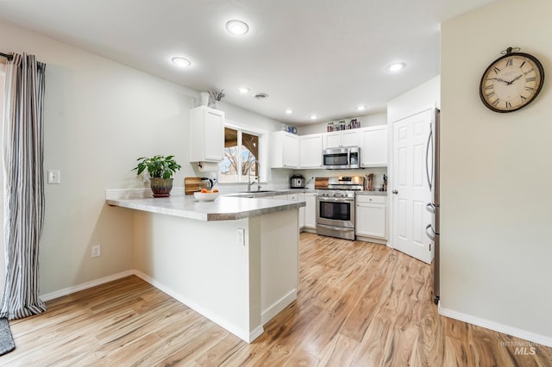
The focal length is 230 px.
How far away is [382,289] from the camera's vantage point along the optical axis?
7.52 ft

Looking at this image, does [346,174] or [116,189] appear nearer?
[116,189]

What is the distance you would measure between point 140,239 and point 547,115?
370 cm

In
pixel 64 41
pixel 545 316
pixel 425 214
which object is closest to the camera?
pixel 545 316

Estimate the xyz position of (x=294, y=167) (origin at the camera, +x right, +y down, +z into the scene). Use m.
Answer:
(0.42, -0.36, 5.16)

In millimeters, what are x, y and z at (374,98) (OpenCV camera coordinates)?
(1609, -1384, 3693)

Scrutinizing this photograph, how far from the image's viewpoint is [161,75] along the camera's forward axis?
2879 millimetres

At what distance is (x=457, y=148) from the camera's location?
179 centimetres

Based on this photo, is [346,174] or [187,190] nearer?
[187,190]

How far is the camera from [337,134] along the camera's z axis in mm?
4730

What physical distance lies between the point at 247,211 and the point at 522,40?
2.25 metres

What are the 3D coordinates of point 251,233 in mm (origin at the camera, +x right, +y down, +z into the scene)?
(-169, 346, 1556)

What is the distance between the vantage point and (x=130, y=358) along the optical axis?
1.42 m

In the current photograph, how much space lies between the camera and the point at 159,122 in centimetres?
296

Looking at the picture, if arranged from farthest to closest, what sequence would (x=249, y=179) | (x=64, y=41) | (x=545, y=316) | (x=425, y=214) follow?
(x=249, y=179) → (x=425, y=214) → (x=64, y=41) → (x=545, y=316)

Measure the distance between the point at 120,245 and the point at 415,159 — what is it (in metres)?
3.93

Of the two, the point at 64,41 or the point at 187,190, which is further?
the point at 187,190

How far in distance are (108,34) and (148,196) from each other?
172cm

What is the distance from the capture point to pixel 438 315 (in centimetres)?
184

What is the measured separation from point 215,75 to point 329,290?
9.29 feet

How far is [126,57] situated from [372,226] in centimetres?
425

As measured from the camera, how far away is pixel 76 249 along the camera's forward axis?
2293mm

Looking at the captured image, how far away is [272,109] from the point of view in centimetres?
431
